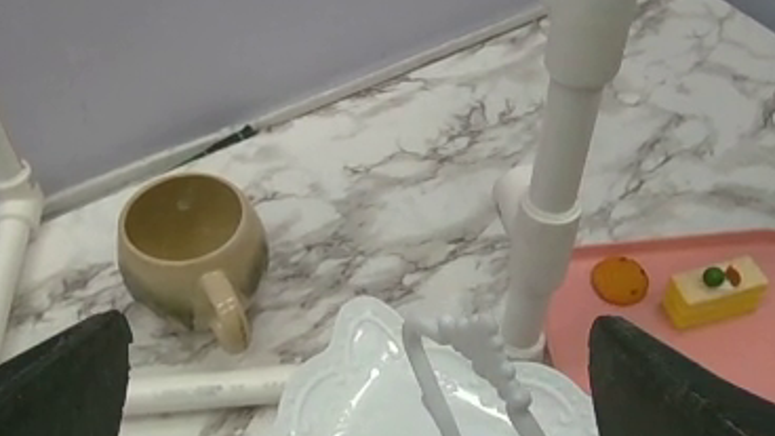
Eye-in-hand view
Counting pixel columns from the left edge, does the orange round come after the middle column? yes
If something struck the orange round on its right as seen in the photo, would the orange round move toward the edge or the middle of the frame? the middle
